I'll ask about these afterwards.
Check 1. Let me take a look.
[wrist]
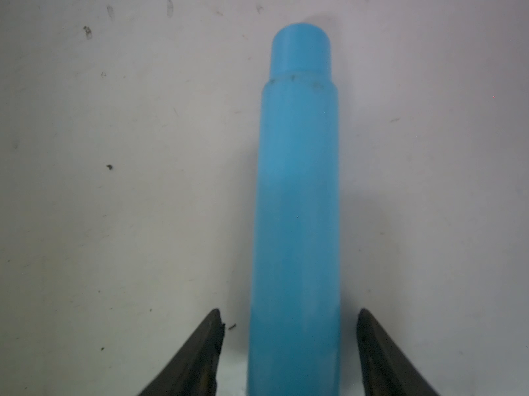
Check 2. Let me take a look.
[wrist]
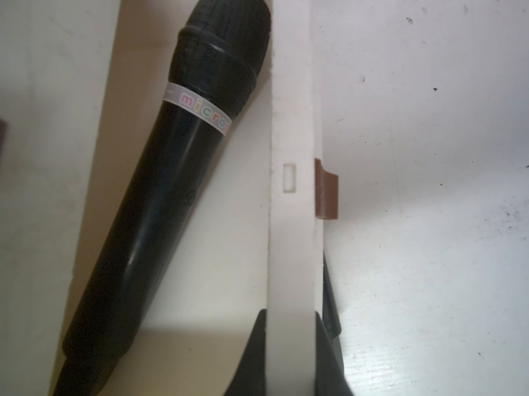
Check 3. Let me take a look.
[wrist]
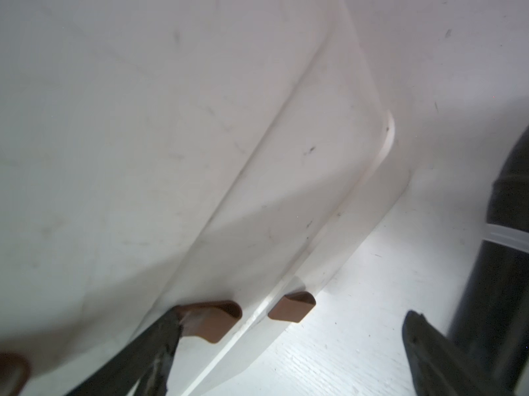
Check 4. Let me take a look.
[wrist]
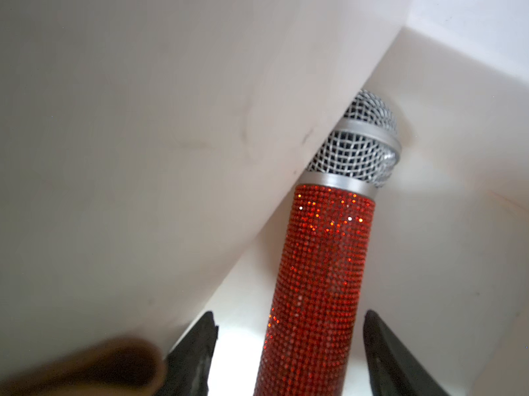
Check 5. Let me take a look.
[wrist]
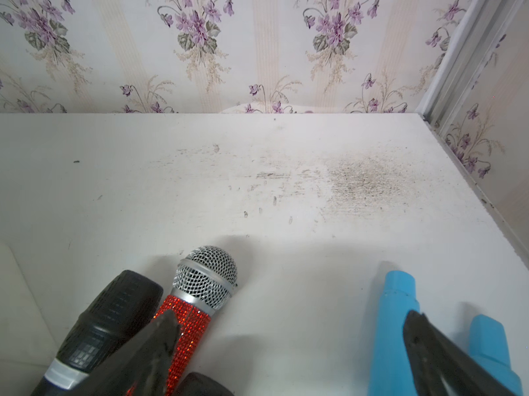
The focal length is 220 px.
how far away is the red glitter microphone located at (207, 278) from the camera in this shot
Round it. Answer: About 7 in from the camera.
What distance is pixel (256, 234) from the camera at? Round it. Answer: Roughly 10 in from the viewpoint.
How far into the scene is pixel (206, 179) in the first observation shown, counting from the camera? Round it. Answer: Approximately 4 in.
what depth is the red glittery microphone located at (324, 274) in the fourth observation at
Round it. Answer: It's roughly 3 in from the lens.
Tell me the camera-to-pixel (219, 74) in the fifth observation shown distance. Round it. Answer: The depth is 16 in.
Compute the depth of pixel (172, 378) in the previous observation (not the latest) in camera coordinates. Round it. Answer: Somewhere near 3 in.
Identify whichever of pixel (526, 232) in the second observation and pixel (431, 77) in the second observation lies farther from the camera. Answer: Pixel (431, 77) in the second observation is the farther one.
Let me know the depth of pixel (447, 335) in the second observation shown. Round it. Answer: Pixel (447, 335) in the second observation shown sits about 7 in away.
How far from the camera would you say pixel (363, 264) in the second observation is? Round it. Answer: That's 8 in.
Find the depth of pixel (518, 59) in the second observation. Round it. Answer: Approximately 8 in.
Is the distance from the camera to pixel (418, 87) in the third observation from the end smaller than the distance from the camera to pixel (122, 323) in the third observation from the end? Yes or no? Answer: No
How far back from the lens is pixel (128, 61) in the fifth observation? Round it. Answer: The camera is 16 in from pixel (128, 61) in the fifth observation.
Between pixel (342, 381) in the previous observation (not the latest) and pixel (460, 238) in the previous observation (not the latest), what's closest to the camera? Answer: Pixel (342, 381) in the previous observation (not the latest) is closer to the camera.
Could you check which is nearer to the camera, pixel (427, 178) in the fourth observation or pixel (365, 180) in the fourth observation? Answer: Pixel (365, 180) in the fourth observation is the nearer one.
